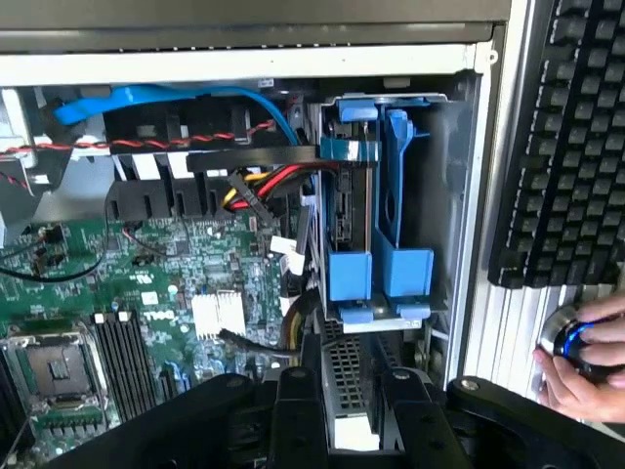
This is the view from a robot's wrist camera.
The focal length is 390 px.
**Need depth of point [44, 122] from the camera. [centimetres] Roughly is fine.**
18 centimetres

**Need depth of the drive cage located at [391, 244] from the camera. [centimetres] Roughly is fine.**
21 centimetres

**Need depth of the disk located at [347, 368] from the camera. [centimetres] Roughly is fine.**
26 centimetres

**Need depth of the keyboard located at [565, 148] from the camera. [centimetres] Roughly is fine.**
32 centimetres

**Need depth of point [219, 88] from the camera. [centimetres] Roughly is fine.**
18 centimetres

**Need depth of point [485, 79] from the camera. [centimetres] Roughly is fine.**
16 centimetres

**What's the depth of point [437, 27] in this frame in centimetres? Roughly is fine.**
15 centimetres

